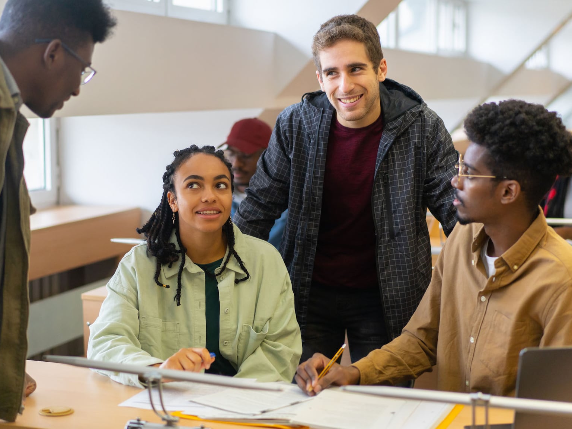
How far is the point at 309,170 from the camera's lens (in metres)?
2.23

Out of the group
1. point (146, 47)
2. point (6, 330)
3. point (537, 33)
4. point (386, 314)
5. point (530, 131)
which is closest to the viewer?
point (6, 330)

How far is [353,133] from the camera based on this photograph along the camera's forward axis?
224cm

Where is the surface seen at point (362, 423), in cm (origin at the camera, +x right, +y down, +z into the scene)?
(15, 42, 140)

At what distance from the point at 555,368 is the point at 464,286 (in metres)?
0.58

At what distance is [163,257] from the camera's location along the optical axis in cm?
196

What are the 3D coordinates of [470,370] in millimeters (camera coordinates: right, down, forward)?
(444, 376, 1705)

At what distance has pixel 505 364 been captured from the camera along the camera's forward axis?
1.62 metres

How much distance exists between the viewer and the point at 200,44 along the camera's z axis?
356 centimetres

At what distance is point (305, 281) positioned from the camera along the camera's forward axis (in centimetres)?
225

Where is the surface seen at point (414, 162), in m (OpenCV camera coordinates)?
(0.40, -0.16, 2.19)

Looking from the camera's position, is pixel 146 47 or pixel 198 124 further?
pixel 198 124

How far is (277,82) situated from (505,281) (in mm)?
2740

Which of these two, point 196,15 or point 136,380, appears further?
point 196,15

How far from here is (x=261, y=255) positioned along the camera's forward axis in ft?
6.71

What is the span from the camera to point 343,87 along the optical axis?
83.0 inches

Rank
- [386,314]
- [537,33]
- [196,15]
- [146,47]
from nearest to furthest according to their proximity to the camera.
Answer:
1. [386,314]
2. [146,47]
3. [196,15]
4. [537,33]

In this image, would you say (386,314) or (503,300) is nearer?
(503,300)

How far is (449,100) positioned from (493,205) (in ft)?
20.3

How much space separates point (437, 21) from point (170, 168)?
5.52 m

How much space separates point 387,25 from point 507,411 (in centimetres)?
524

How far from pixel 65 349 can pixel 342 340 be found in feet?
8.53

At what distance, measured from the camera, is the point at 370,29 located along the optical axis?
7.14 feet
